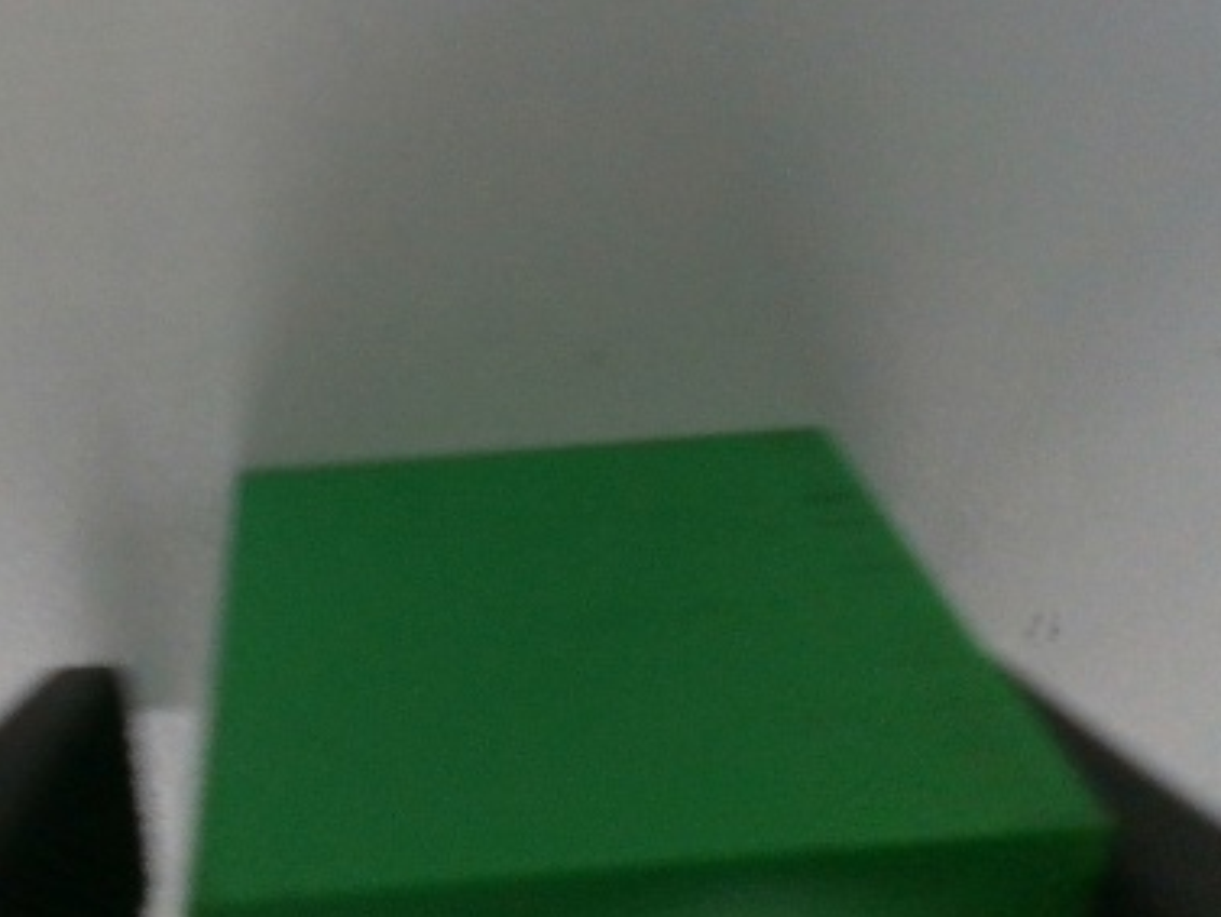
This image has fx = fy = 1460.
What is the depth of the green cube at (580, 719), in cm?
8.7
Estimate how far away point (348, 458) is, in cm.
11.4
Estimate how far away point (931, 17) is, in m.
0.106
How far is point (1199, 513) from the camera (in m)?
0.125
